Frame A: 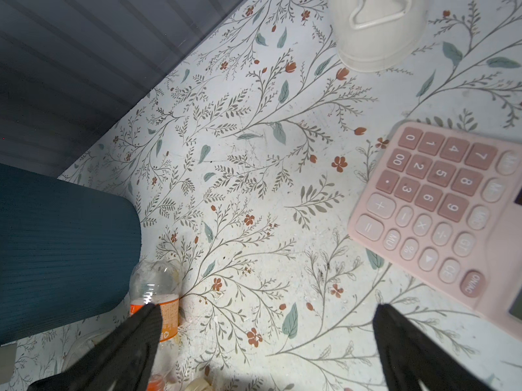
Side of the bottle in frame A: left.
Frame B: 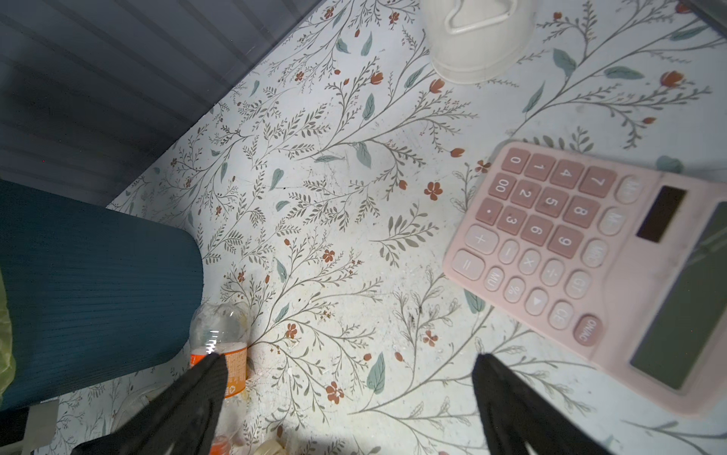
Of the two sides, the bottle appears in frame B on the left.
